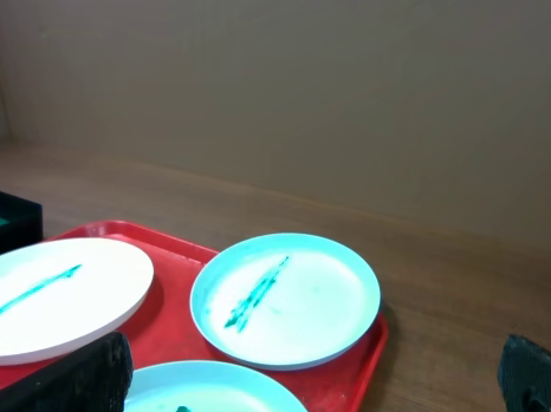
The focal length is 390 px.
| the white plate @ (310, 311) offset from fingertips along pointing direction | 235 mm |
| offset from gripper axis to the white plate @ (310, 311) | 7 mm left; 178 mm down |
